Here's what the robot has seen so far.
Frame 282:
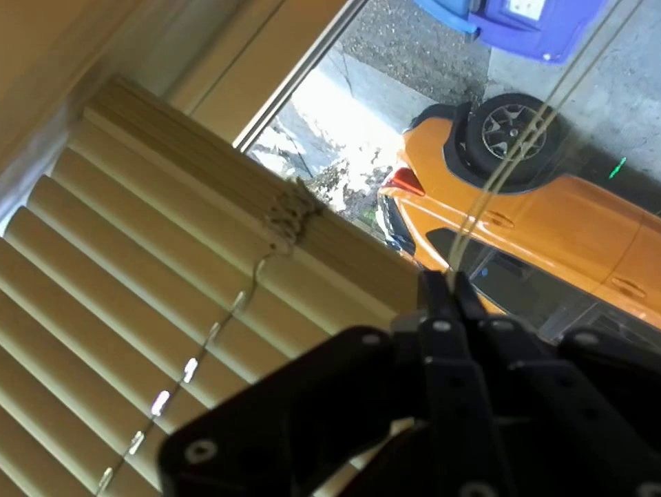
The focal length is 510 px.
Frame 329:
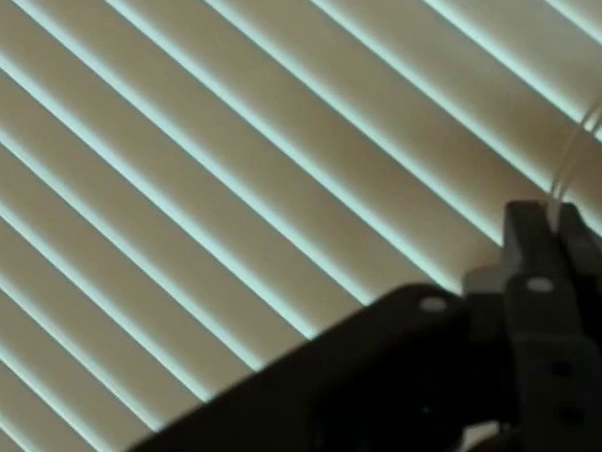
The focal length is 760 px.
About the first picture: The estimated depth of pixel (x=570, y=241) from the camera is 3.39 meters.
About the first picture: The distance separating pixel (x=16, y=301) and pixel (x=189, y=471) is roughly 0.22 meters.
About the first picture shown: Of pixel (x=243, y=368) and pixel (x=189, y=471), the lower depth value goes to pixel (x=189, y=471).
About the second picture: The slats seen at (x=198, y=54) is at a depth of 0.22 meters.
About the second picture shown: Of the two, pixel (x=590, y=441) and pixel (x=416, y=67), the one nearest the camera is pixel (x=590, y=441).
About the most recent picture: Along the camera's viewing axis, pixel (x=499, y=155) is 0.20 meters out.
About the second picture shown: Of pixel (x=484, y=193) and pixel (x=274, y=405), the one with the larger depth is pixel (x=484, y=193).
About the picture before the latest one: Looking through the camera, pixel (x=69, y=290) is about 0.25 meters away.
